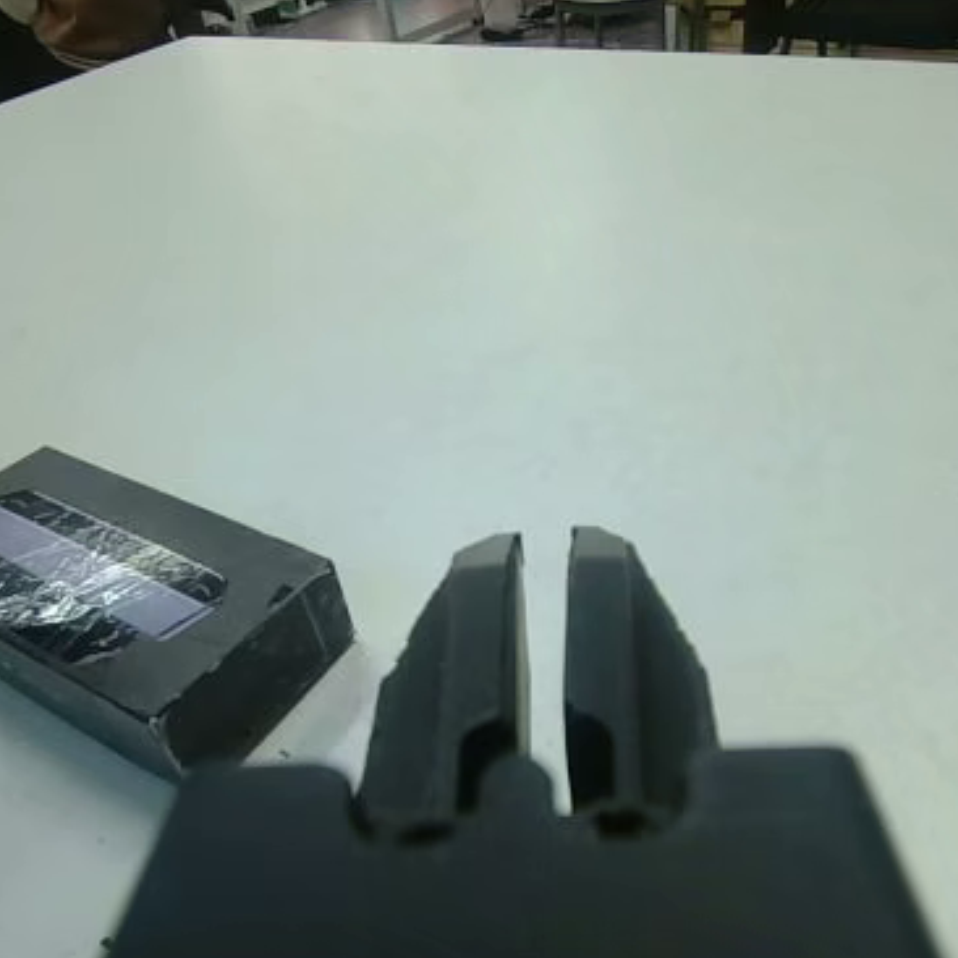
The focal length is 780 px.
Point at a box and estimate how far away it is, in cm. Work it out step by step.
Pixel: (158, 621)
Endpoints: (43, 701), (171, 497)
Size in pixels = √((171 − 43)² + (701 − 497)²) = 241 px
Physical size ≈ 5.9 cm
Depth = focal length × physical size / size in pixels = 780 × 5.9 / 241 = 19.1 cm
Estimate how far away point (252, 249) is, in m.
0.40
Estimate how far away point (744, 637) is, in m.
0.19
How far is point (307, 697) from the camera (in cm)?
18.9
